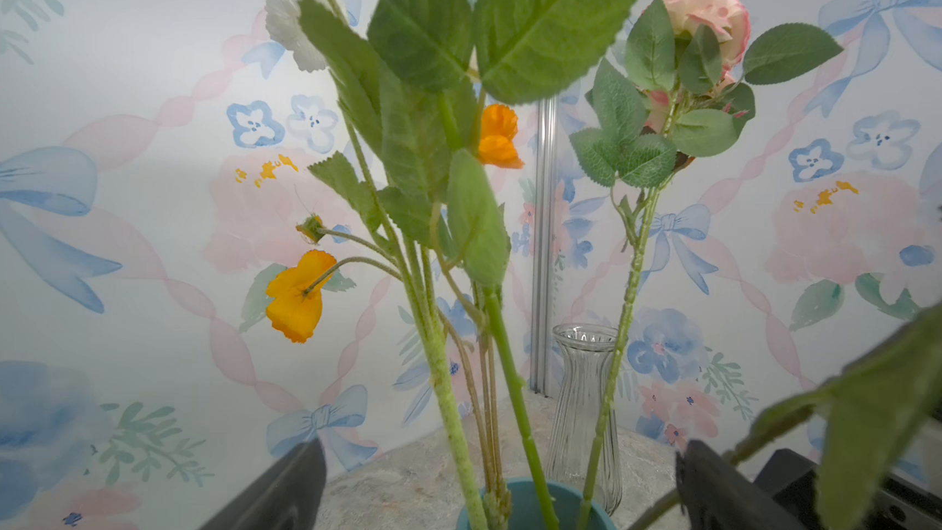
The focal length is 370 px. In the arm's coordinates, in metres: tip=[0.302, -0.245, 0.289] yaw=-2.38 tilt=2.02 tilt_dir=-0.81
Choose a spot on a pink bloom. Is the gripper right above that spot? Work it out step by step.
Pink bloom: pixel (701, 3)
Spot straight below the gripper: (496, 461)
Offset right in the image ≈ 0.129 m
Offset up in the image ≈ 0.141 m
Image right, in the arm's axes = (cos(yaw), sin(yaw)) = (cos(-2.38), sin(-2.38)) = (-0.724, -0.690)
Image up, in the arm's axes = (-sin(yaw), cos(yaw)) = (0.690, -0.724)
Move = offset right * image right + offset up * image up = 0.129 * (-0.724, -0.690) + 0.141 * (0.690, -0.724) = (0.004, -0.191) m
New position = tip + move = (0.302, -0.245) + (0.004, -0.191) = (0.306, -0.436) m
Distance to move = sqrt(0.004^2 + (-0.191)^2) = 0.191 m
Lined up (within 0.02 m)? 0.191 >= 0.02, so no
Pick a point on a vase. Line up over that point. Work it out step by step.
Vase: pixel (591, 353)
Spot straight below the gripper: (496, 461)
Offset right in the image ≈ 0.120 m
Offset up in the image ≈ 0.358 m
Image right, in the arm's axes = (cos(yaw), sin(yaw)) = (cos(-2.38), sin(-2.38)) = (-0.724, -0.690)
Image up, in the arm's axes = (-sin(yaw), cos(yaw)) = (0.690, -0.724)
Move = offset right * image right + offset up * image up = 0.120 * (-0.724, -0.690) + 0.358 * (0.690, -0.724) = (0.160, -0.342) m
New position = tip + move = (0.302, -0.245) + (0.160, -0.342) = (0.462, -0.587) m
Distance to move = sqrt(0.160^2 + (-0.342)^2) = 0.378 m
Lined up before moving (within 0.02 m)? 0.378 >= 0.02, so no
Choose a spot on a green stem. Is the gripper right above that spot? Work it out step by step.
Green stem: pixel (657, 191)
Spot straight below the gripper: (496, 461)
Offset right in the image ≈ 0.100 m
Offset up in the image ≈ 0.135 m
Image right, in the arm's axes = (cos(yaw), sin(yaw)) = (cos(-2.38), sin(-2.38)) = (-0.724, -0.690)
Image up, in the arm's axes = (-sin(yaw), cos(yaw)) = (0.690, -0.724)
Move = offset right * image right + offset up * image up = 0.100 * (-0.724, -0.690) + 0.135 * (0.690, -0.724) = (0.021, -0.167) m
New position = tip + move = (0.302, -0.245) + (0.021, -0.167) = (0.323, -0.412) m
Distance to move = sqrt(0.021^2 + (-0.167)^2) = 0.168 m
Lined up (within 0.02 m)? 0.168 >= 0.02, so no
